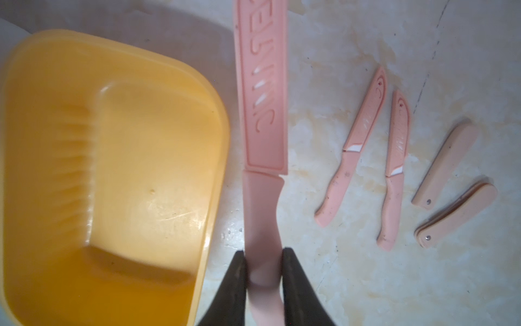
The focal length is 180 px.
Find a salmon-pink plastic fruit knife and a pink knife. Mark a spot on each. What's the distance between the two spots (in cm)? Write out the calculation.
Salmon-pink plastic fruit knife: pixel (366, 119), depth ≈ 20.1 cm
Pink knife: pixel (400, 113), depth ≈ 19.9 cm
Offset in the image plane ≈ 3.7 cm
Depth offset = 20.1 - 19.9 = 0.2 cm
Distance = √(offset in the image plane² + depth offset²) = √(3.7² + 0.2²) = 3.7 cm
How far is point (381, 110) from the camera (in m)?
0.203
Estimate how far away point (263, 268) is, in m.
0.090
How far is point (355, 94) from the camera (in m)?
0.199
